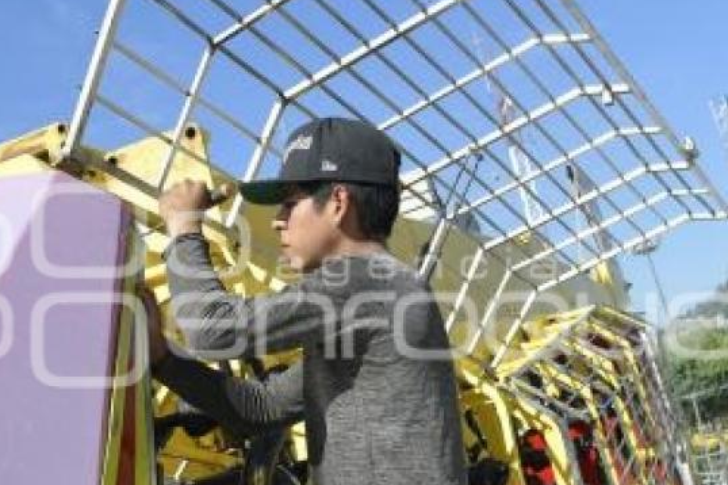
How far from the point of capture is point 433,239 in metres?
3.61

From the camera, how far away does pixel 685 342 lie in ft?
27.5

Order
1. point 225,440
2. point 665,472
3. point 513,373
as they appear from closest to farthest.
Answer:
point 225,440
point 513,373
point 665,472

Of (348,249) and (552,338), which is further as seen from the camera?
(552,338)

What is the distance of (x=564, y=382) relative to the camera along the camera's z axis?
17.4ft

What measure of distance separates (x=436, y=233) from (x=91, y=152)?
4.33ft

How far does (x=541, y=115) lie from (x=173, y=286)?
2085 millimetres

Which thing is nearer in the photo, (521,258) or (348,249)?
(348,249)

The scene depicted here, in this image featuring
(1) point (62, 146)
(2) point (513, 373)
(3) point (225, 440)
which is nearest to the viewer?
(1) point (62, 146)

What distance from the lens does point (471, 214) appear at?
3.98 metres

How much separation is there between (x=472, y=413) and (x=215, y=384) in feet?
7.89

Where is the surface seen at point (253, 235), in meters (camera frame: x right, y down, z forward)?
(-0.32, -0.02, 3.26)

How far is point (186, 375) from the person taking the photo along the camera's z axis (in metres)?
2.08

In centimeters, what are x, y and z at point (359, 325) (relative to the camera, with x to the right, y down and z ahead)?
(-1, 15, 201)

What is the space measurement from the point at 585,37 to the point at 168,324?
5.08 ft

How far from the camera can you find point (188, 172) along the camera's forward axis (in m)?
3.02

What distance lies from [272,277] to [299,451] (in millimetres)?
784

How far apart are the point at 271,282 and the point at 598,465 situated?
254 cm

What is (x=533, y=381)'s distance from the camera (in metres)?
5.18

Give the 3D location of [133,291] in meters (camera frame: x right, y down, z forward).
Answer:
(-0.39, 0.08, 1.91)

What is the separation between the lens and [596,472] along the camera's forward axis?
5.21m

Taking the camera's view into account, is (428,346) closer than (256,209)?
Yes

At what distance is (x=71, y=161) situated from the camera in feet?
8.40
